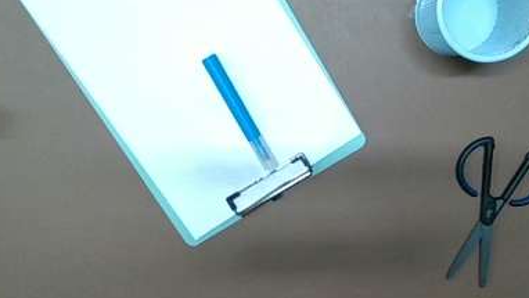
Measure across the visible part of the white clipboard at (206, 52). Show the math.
True size ~ 22.0 cm
Opposite edges: (104, 121), (284, 1)
Size in pixels = sqrt((284 - 104)**2 + (121 - 1)**2) = 216 px
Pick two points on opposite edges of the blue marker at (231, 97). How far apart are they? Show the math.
True size ~ 13.0 cm
Opposite edges: (208, 57), (273, 169)
Size in pixels = sqrt((273 - 208)**2 + (169 - 57)**2) = 129 px
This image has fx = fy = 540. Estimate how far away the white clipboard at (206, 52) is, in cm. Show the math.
Distance from the camera = focal length * true size / size in pixels = 540 * 22.0 / 216 = 55.0 cm
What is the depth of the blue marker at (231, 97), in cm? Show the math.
Distance from the camera = focal length * true size / size in pixels = 540 * 13.0 / 129 = 54.4 cm
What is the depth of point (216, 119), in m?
0.551
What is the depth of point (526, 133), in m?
0.552
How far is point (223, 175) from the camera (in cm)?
56.5
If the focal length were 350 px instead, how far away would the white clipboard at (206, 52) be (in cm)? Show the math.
Distance from the camera = focal length * true size / size in pixels = 350 * 22.0 / 216 = 35.6 cm
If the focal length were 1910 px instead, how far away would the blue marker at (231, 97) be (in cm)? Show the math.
Distance from the camera = focal length * true size / size in pixels = 1910 * 13.0 / 129 = 192.5 cm
